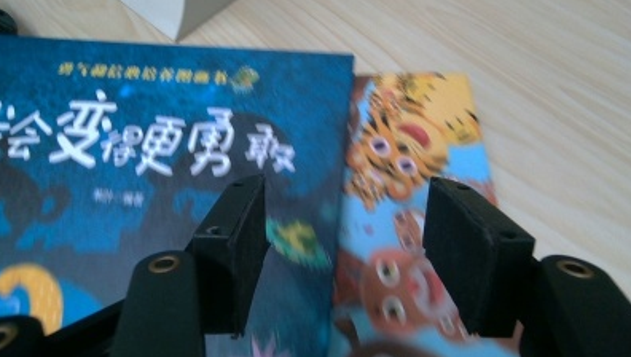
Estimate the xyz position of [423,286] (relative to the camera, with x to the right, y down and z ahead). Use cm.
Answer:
(4.2, 4.2, 13.5)

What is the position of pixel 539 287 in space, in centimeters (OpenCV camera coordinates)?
(4.1, 2.0, 6.3)

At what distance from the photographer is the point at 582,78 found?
0.680ft

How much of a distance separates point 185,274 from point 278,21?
22.4cm

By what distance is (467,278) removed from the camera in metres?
0.075

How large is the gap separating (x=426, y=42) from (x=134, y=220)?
0.660ft

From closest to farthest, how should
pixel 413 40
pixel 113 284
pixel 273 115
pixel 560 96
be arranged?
pixel 113 284 < pixel 273 115 < pixel 560 96 < pixel 413 40

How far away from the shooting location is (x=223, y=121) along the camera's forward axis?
0.532 feet

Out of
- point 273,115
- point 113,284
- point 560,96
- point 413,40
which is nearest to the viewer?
point 113,284

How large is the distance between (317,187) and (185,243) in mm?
58

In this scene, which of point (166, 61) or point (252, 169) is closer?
point (252, 169)

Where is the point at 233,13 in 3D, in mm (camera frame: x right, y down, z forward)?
(-60, -120, 250)

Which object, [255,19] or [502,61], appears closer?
[502,61]

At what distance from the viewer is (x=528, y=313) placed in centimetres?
6.7

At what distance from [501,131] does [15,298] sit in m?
0.240

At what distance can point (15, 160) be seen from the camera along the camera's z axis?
157 mm

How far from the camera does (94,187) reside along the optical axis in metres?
0.150

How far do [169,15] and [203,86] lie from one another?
4.74 inches

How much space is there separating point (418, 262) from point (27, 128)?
19.1cm

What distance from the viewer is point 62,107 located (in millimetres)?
170

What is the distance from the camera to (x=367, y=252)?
0.464 ft

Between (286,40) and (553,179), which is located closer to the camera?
(553,179)

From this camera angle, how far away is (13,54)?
0.187m
